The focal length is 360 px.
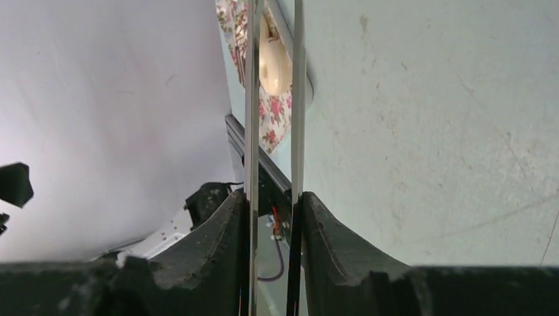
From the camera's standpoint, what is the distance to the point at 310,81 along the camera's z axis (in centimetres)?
40.3

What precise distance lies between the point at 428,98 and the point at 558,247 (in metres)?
0.114

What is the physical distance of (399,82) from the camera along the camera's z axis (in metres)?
0.267

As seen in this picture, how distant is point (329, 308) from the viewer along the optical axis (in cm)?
6.5

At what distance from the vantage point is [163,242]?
24.59 inches

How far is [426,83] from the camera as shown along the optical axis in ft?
0.795

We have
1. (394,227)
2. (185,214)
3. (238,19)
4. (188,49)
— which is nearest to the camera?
(394,227)

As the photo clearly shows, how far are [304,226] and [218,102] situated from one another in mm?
801

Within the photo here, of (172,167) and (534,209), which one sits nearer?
(534,209)

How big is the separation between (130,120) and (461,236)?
750 millimetres

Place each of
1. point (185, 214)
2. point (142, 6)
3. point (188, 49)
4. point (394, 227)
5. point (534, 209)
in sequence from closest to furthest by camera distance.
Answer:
point (534, 209) → point (394, 227) → point (185, 214) → point (142, 6) → point (188, 49)

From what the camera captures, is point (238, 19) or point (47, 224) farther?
point (47, 224)

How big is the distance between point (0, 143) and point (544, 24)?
35.83 inches

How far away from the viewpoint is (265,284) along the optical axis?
1.014 meters

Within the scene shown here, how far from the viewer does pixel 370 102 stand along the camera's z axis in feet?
1.011

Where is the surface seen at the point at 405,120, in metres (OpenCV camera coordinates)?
(0.096, -0.029, 0.273)

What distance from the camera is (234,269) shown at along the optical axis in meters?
0.097

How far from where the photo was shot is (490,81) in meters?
0.198

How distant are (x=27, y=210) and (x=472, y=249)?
0.922m

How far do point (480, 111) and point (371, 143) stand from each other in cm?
12.1

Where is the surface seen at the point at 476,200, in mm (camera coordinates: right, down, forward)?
(127, 28, 231)

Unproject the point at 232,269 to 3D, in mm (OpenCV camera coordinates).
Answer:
(-12, 29, 93)
